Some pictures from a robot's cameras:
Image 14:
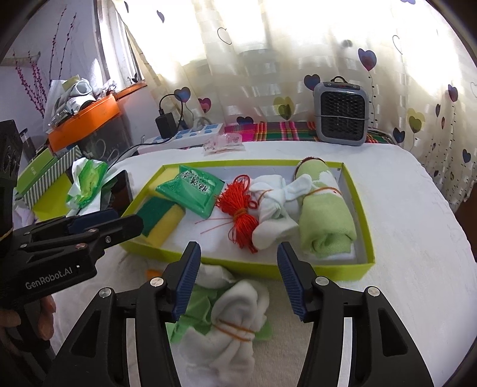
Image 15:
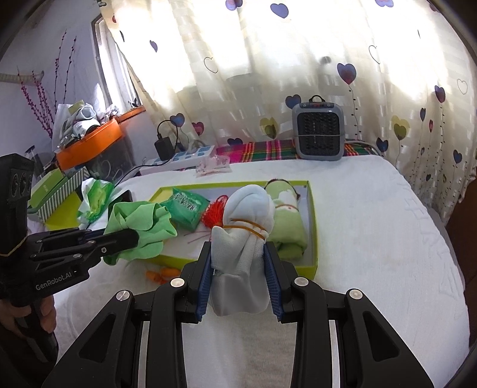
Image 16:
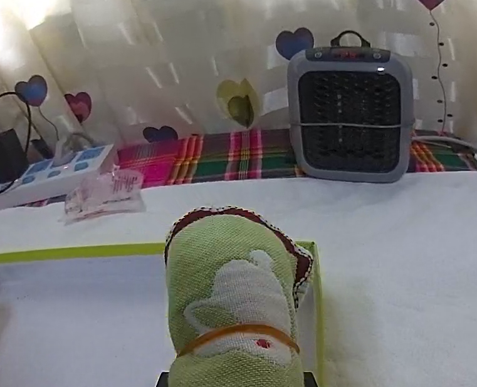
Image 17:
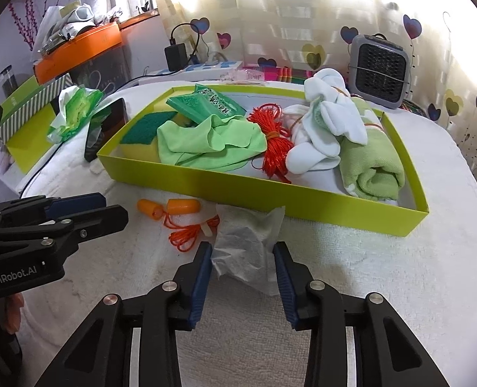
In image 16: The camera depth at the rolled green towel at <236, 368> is 9cm.
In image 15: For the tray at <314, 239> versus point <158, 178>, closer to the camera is the tray at <314, 239>.
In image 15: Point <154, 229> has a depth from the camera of 15cm.
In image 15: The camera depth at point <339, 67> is 35cm.
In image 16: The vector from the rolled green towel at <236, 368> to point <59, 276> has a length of 23cm.
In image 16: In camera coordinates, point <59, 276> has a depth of 28cm.
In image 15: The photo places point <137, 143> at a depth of 63cm.
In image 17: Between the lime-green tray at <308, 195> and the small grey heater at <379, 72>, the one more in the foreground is the lime-green tray.
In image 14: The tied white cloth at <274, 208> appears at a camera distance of 17cm.
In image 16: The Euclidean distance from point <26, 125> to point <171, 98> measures 21cm.
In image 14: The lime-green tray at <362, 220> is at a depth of 15cm.
